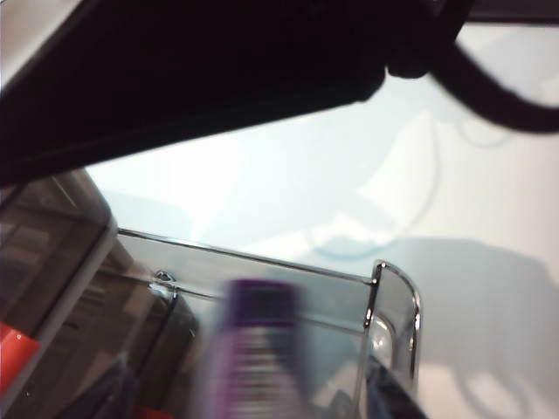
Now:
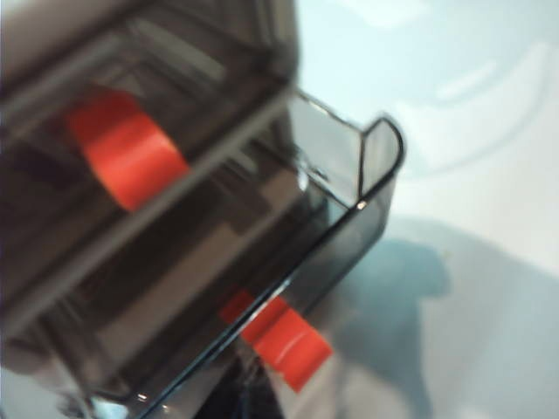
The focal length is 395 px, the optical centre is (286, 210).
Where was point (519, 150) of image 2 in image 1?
[292, 193]
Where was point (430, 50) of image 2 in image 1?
hidden
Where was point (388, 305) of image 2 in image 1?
[211, 348]
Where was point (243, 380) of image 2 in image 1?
on the gripper
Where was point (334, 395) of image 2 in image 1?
out of view
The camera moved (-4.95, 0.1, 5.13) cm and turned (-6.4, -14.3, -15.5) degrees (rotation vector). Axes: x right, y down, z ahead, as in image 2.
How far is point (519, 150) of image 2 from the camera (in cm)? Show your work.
In image 1: (292, 193)
Lens distortion: small
With the camera's turn undone = (292, 193) rotated by (6.4, 14.3, 15.5) degrees = (403, 163)
Disparity in x = 403 − 519 = -116 px
Pixels from centre = 403 − 286 = 117 px
Depth = (focal length × move right − pixels from centre × move ahead) / disparity = (395 × (-4.95) − 117 × 5.13) / (-116) = (-1955.25 − 600.21) / (-116) = -2555.46 / (-116) = 22.0 cm
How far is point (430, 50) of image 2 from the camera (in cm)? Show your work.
In image 1: hidden, so can't triangulate
Depth ≈ 28.0 cm
